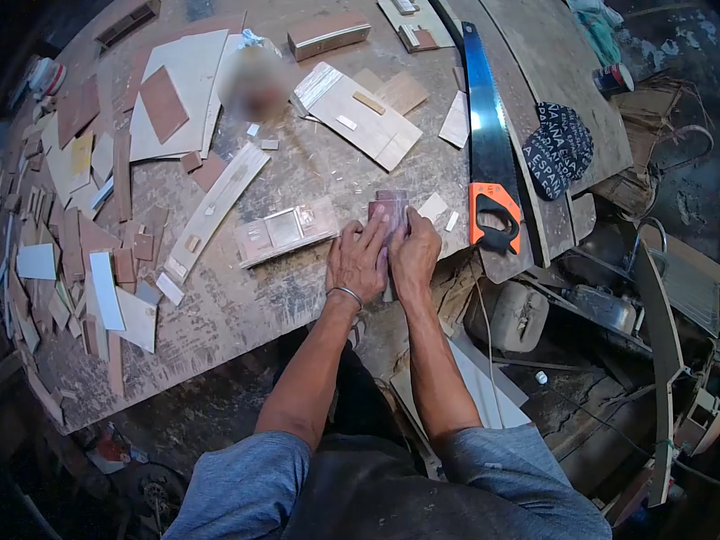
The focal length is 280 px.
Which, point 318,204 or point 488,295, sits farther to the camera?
point 488,295

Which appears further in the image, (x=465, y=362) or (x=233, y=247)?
(x=465, y=362)

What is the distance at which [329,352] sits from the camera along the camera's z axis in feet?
1.178

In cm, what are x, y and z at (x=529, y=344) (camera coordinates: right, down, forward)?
(75.0, 33.1, 103.6)

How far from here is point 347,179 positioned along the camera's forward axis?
1.534 feet

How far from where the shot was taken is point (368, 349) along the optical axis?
1.314 metres

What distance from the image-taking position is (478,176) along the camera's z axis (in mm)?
485

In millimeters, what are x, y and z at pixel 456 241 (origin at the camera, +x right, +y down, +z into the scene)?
(189, -57, 520)

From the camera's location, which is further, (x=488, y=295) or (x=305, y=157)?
(x=488, y=295)

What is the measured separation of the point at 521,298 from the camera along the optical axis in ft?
3.297

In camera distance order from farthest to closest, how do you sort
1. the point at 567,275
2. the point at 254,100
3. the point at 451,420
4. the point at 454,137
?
1. the point at 567,275
2. the point at 454,137
3. the point at 254,100
4. the point at 451,420

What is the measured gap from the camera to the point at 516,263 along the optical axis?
56.8 cm

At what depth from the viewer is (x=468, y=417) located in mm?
321

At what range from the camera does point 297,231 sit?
44.3cm

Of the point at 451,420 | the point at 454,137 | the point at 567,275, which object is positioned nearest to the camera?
the point at 451,420

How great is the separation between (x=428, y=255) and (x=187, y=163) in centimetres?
44.1

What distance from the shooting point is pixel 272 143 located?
0.427m

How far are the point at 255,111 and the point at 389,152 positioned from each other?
257 millimetres

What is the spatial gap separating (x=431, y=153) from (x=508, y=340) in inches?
34.60

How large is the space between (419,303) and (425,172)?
0.255 meters

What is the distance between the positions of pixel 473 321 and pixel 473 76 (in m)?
1.057

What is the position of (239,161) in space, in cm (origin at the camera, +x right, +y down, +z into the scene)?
(-20.8, -18.4, 41.6)

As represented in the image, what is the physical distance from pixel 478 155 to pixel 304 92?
1.147 feet
